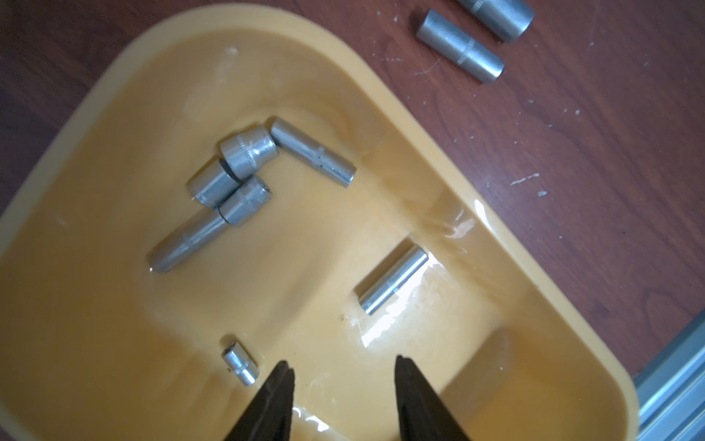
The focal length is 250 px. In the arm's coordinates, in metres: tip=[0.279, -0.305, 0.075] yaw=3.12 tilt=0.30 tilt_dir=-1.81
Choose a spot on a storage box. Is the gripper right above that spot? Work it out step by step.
Storage box: at (114, 305)
Where the gripper would land: (342, 293)
Offset right in the image ≈ -0.111 m
Offset up in the image ≈ 0.010 m (measured in the arm's xy plane; from this camera angle, the point appears below the landing spot)
Image right, in the arm's axes = (cos(yaw), sin(yaw)) = (cos(3.12), sin(3.12)) = (-1.000, 0.022)
Image up, in the arm's axes = (-sin(yaw), cos(yaw)) = (-0.022, -1.000)
Move = offset right · image right + offset up · image up = -0.111 · (-1.000, 0.022) + 0.010 · (-0.022, -1.000) = (0.111, -0.012) m
New position = tip + move = (0.279, -0.305) + (0.111, -0.012) = (0.390, -0.317) m
Distance to move = √(0.111² + (-0.012)²) = 0.112 m
Lined up (within 0.02 m)? 0.112 ≥ 0.02, so no
